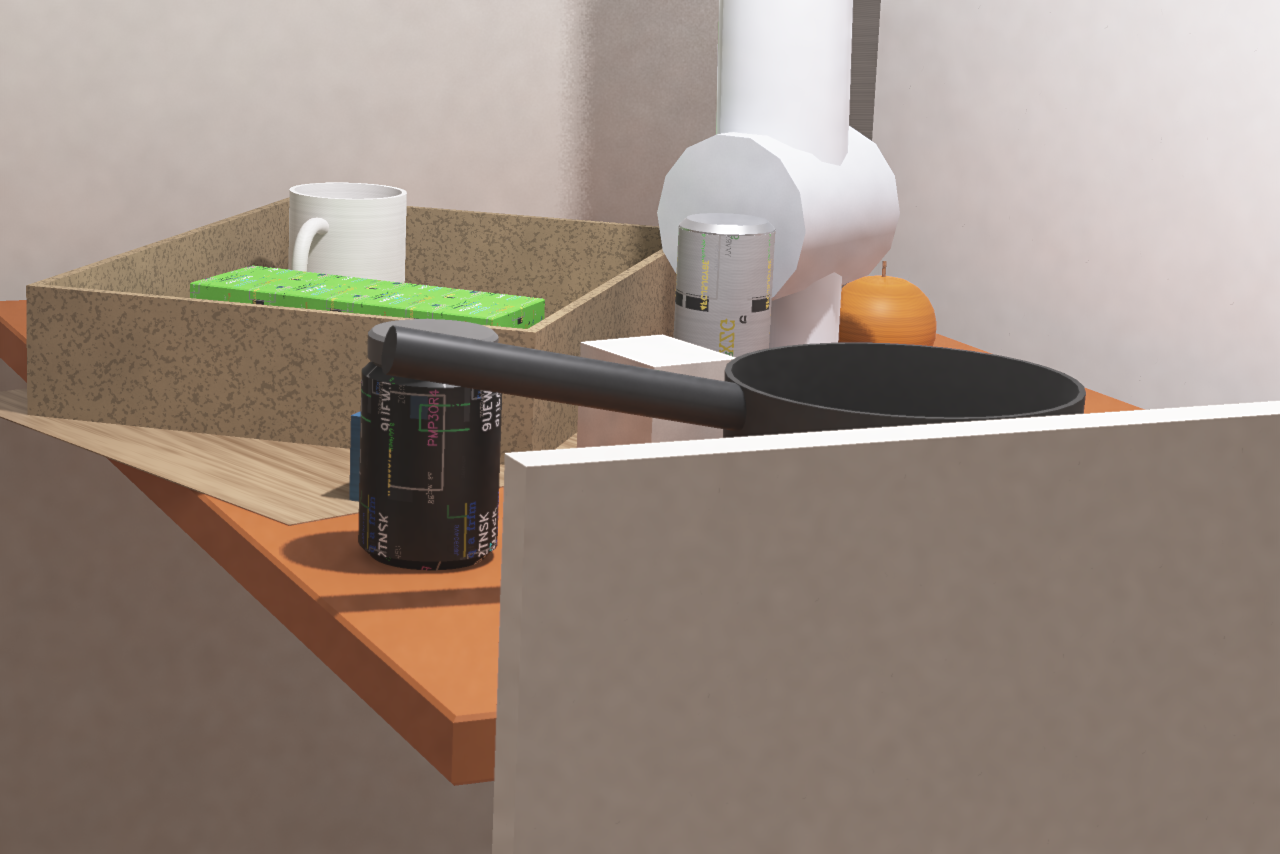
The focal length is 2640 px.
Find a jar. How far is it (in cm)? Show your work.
Position in the image: (427, 462)
Edge pixels: (360, 443), (500, 445)
Apparent size = √((500 - 360)² + (445 - 443)²) = 140 px
Actual size ≈ 6.6 cm
Depth = focal length × actual size / apparent size = 2640 × 6.6 / 140 = 124.5 cm
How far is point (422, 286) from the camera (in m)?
1.570
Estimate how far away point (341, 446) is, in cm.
145.9
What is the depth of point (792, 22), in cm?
147.7
